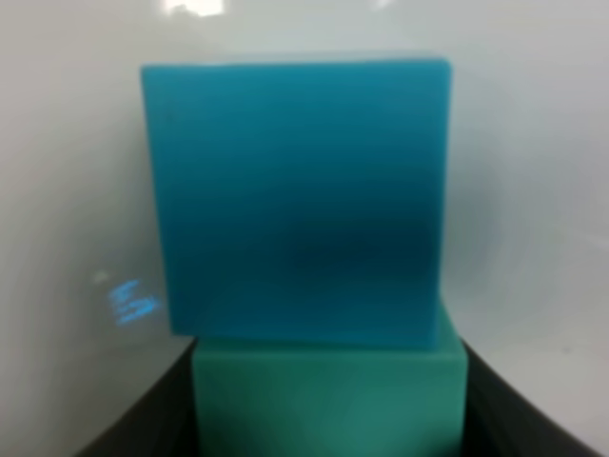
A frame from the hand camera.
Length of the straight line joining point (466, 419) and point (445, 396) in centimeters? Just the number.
1.4
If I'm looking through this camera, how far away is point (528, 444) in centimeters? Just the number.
8.4
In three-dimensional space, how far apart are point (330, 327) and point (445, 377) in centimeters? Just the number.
2.0
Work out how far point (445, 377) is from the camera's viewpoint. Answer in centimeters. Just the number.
9.6
